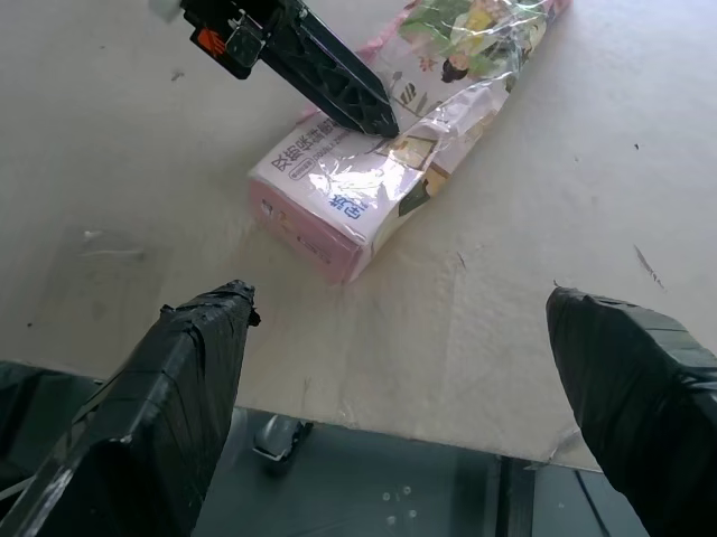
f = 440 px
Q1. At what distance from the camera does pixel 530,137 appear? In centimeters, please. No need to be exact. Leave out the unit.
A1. 25

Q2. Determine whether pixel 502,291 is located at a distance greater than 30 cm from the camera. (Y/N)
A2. N

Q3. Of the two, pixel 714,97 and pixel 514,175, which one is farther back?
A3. pixel 714,97

